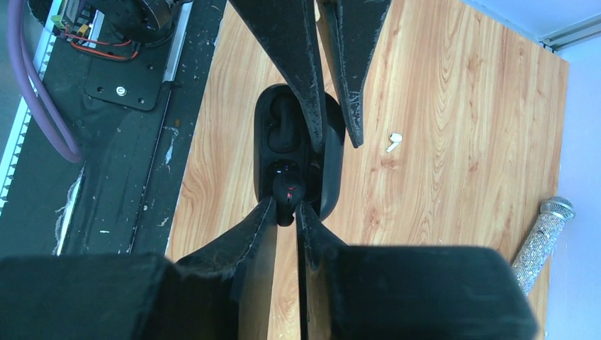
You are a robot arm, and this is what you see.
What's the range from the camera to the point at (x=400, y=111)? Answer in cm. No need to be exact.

48cm from the camera.

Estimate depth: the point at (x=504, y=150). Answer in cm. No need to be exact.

Around 56cm.

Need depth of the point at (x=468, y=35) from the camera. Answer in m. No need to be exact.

The point at (x=468, y=35) sits about 0.54m away.

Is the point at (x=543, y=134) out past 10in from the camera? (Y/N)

Y.

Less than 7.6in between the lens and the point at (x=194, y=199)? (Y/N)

N.

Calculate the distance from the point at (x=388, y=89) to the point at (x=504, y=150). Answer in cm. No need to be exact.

That's roughly 27cm.

